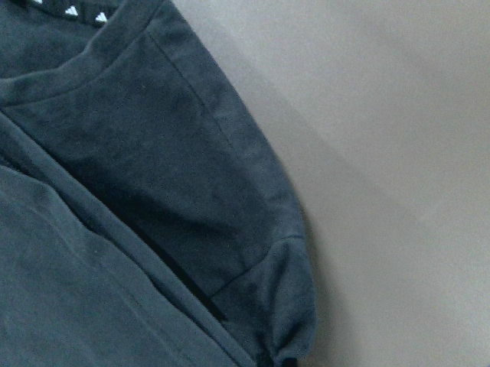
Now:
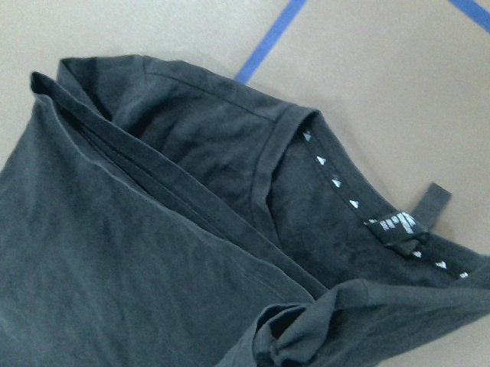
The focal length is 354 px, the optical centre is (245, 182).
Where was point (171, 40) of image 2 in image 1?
out of view
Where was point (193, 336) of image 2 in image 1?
out of view
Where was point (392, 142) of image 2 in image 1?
out of view
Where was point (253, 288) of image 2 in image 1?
out of view
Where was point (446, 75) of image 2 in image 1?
out of view
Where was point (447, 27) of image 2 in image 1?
out of view
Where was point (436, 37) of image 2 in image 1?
out of view
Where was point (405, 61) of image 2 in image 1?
out of view
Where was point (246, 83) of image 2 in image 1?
out of view
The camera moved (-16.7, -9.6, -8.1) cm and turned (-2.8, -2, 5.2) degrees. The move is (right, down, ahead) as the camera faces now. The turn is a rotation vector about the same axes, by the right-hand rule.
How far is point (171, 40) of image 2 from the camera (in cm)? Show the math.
Match in image 1: out of view, so can't triangulate
Depth ≈ 28.0 cm
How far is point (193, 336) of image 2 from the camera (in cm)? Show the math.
Match in image 1: out of view, so can't triangulate
Depth ≈ 28.3 cm
